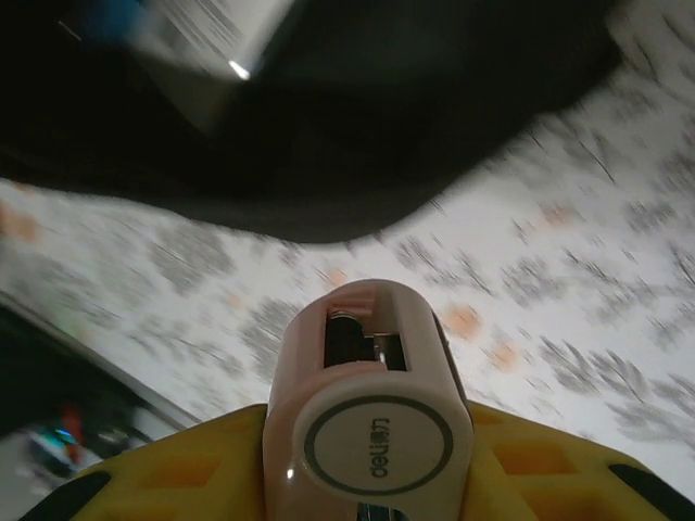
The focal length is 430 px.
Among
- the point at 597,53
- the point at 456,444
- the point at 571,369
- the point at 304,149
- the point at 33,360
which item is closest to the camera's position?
the point at 456,444

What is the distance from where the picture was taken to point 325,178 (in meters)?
0.23

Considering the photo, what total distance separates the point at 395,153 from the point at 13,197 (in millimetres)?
349

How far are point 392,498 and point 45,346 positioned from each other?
1.311 ft

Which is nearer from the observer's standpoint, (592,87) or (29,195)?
(592,87)

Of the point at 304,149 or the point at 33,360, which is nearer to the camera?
the point at 304,149

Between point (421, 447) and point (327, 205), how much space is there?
0.18 meters

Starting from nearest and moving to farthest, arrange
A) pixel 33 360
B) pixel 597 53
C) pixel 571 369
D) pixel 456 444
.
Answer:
pixel 456 444
pixel 597 53
pixel 571 369
pixel 33 360

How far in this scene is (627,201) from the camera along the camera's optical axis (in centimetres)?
18.6

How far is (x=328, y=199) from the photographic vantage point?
0.23 m

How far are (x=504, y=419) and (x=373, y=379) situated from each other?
0.03 metres

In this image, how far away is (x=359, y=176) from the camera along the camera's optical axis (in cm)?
22.0

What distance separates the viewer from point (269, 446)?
0.07 m

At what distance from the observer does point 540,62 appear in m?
0.19

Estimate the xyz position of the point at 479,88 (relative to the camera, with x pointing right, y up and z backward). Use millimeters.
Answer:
(60, 80, -196)

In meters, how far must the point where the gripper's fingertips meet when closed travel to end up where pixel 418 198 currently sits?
0.14

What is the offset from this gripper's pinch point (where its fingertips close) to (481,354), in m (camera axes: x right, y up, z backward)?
(0.067, -0.014, -0.128)

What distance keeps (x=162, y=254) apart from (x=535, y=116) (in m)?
0.25

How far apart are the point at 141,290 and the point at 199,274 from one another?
0.196 ft

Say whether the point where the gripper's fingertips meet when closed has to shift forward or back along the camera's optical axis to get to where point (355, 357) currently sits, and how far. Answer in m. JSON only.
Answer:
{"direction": "back", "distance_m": 0.023}

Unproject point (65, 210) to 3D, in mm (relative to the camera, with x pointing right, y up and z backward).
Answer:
(-230, 40, -338)

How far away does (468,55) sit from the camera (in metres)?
0.19

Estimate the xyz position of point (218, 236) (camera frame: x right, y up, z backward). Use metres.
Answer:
(-0.087, 0.016, -0.279)

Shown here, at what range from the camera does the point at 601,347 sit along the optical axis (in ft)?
0.65

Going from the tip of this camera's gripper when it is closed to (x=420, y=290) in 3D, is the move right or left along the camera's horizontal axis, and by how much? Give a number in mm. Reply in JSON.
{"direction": "right", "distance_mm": 37}

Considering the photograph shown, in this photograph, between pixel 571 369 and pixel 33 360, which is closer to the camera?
pixel 571 369

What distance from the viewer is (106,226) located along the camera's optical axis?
32.2cm
